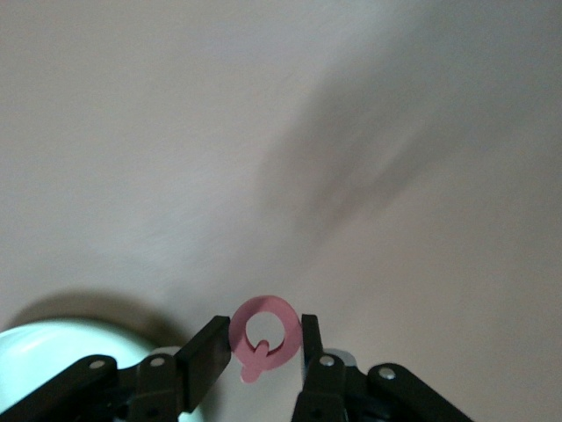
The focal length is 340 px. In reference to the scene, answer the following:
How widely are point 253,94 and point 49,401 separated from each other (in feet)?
0.59

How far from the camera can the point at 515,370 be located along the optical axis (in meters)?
0.26

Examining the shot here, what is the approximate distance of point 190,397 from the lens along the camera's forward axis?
0.295ft

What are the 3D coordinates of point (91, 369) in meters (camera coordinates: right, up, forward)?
(-0.061, -0.049, 0.107)

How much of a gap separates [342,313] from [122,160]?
7.50 inches

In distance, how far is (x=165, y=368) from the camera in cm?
10.9

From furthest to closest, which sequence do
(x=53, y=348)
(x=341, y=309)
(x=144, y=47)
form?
(x=53, y=348), (x=341, y=309), (x=144, y=47)

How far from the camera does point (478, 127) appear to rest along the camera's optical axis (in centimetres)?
20.9

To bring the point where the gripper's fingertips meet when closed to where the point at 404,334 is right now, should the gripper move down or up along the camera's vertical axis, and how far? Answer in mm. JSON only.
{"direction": "down", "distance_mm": 29}

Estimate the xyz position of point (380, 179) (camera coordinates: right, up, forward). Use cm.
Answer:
(6.3, 2.3, 22.3)

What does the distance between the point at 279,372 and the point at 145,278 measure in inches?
5.14

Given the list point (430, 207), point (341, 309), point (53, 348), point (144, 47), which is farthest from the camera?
point (53, 348)

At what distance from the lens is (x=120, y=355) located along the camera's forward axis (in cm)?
27.4

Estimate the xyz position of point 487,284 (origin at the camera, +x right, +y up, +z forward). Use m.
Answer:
(0.146, -0.050, 0.241)

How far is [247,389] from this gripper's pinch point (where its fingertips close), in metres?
0.15

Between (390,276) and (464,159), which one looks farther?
(390,276)

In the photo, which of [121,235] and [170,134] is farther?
[121,235]

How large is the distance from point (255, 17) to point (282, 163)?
0.288 ft

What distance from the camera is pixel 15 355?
277mm

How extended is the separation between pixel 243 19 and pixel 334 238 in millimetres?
149

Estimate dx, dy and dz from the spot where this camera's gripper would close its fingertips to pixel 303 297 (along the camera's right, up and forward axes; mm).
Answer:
(25, 1, 89)

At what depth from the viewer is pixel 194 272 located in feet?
0.83

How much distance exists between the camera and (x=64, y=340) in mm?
272

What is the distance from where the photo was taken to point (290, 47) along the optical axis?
0.20 metres

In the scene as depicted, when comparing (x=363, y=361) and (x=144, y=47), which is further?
(x=363, y=361)

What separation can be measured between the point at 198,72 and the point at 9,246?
196 mm

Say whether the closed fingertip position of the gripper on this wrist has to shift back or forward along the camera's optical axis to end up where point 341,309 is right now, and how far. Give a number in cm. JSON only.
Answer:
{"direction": "forward", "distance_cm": 9.1}
